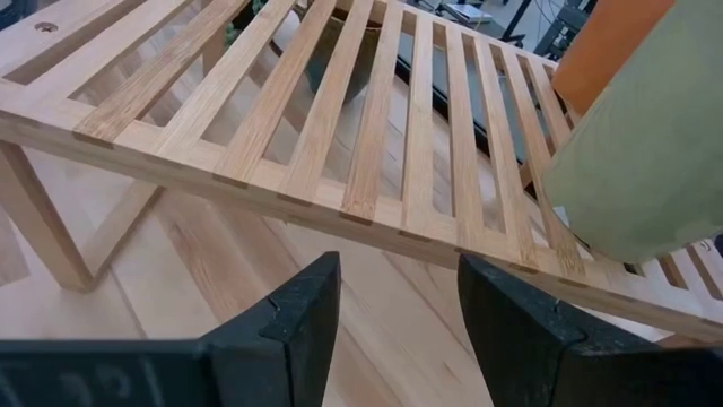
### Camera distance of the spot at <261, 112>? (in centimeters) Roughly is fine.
19 centimeters

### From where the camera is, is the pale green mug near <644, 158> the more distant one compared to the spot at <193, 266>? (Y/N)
N

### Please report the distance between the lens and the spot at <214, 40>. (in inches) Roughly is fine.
9 inches

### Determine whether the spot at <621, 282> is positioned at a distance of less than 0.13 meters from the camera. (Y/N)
N

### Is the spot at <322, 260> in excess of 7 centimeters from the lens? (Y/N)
Y

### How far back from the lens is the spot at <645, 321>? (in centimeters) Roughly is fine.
18 centimeters

